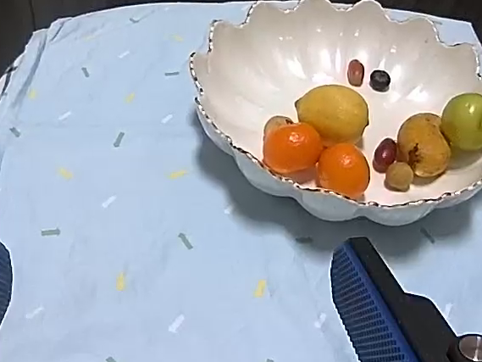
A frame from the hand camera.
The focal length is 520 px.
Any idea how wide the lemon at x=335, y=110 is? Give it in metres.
0.06 metres.
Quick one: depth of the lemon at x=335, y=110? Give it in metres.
0.40 metres.
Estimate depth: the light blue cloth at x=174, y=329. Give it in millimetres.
314 millimetres.
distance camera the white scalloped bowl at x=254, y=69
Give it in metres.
0.50 metres.
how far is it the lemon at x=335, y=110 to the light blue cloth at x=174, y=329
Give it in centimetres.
21 centimetres.
